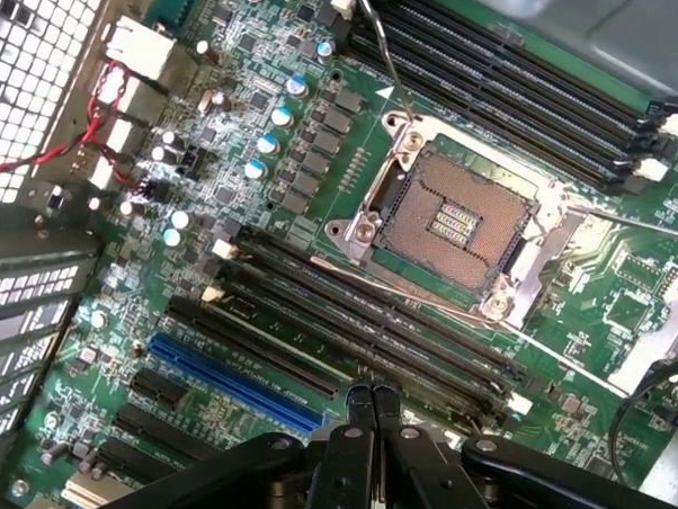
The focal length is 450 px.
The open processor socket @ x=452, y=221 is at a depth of 8.1 in.
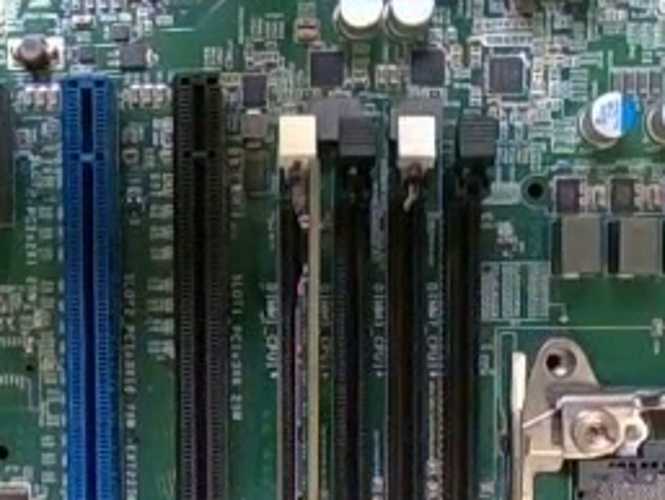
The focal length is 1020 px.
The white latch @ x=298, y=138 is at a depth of 7.1 in.
